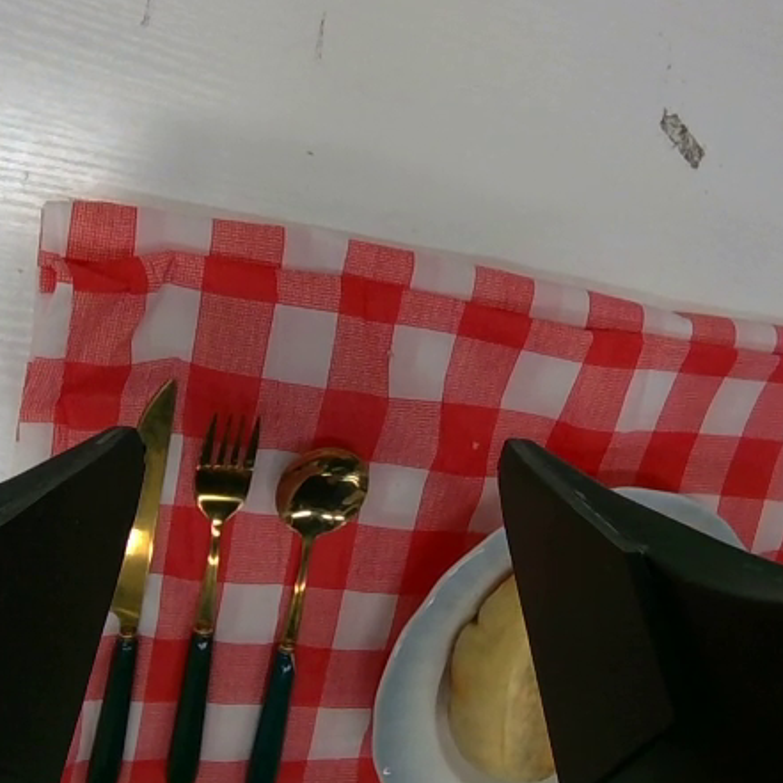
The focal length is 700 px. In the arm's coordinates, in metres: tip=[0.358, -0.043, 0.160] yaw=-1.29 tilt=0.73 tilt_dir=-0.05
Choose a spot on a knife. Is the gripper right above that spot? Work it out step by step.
Knife: at (157, 419)
Spot straight below the gripper: (238, 345)
Offset right in the picture ≈ -0.033 m
Offset up in the picture ≈ -0.030 m
Picture right, in the arm's axes = (cos(yaw), sin(yaw)) = (cos(-1.29), sin(-1.29)) = (0.277, -0.961)
Picture up, in the arm's axes = (-sin(yaw), cos(yaw)) = (0.961, 0.277)
Move = offset right × picture right + offset up × picture up = -0.033 × (0.277, -0.961) + (-0.030) × (0.961, 0.277) = (-0.038, 0.023) m
Target = tip + move = (0.358, -0.043) + (-0.038, 0.023) = (0.320, -0.020) m
Length of the move = √((-0.038)² + 0.023²) = 0.044 m
Lined up (within 0.02 m)? 0.044 ≥ 0.02, so no
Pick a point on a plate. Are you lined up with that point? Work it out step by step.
Plate: at (412, 748)
Spot straight below the gripper: (238, 345)
Offset right in the picture ≈ 0.073 m
Offset up in the picture ≈ -0.188 m
Picture right, in the arm's axes = (cos(yaw), sin(yaw)) = (cos(-1.29), sin(-1.29)) = (0.277, -0.961)
Picture up, in the arm's axes = (-sin(yaw), cos(yaw)) = (0.961, 0.277)
Move = offset right × picture right + offset up × picture up = 0.073 × (0.277, -0.961) + (-0.188) × (0.961, 0.277) = (-0.160, -0.122) m
Target = tip + move = (0.358, -0.043) + (-0.160, -0.122) = (0.198, -0.165) m
Length of the move = √((-0.160)² + (-0.122)²) = 0.201 m
Lined up (within 0.02 m)? 0.201 ≥ 0.02, so no
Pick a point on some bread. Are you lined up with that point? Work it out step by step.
Bread: at (496, 716)
Spot straight below the gripper: (238, 345)
Offset right in the picture ≈ 0.095 m
Offset up in the picture ≈ -0.150 m
Picture right, in the arm's axes = (cos(yaw), sin(yaw)) = (cos(-1.29), sin(-1.29)) = (0.277, -0.961)
Picture up, in the arm's axes = (-sin(yaw), cos(yaw)) = (0.961, 0.277)
Move = offset right × picture right + offset up × picture up = 0.095 × (0.277, -0.961) + (-0.150) × (0.961, 0.277) = (-0.118, -0.133) m
Target = tip + move = (0.358, -0.043) + (-0.118, -0.133) = (0.240, -0.176) m
Length of the move = √((-0.118)² + (-0.133)²) = 0.178 m
Lined up (within 0.02 m)? 0.178 ≥ 0.02, so no
